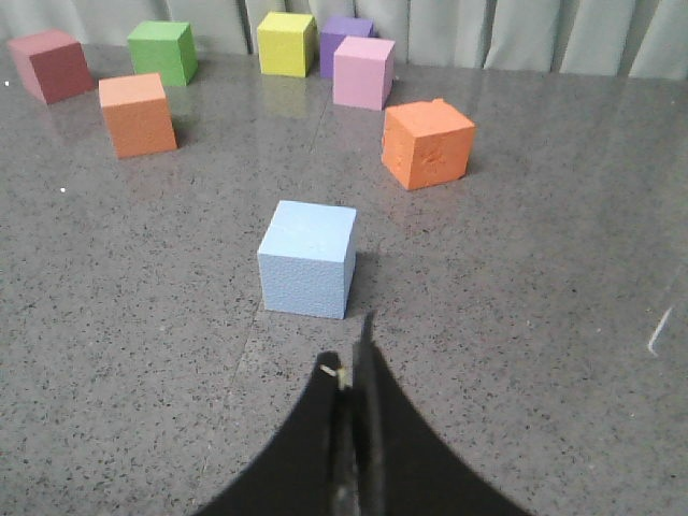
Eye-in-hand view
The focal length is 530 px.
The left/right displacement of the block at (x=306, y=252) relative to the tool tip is 28 millimeters left.
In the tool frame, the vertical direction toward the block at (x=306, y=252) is down.
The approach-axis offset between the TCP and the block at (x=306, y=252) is 233 millimeters.
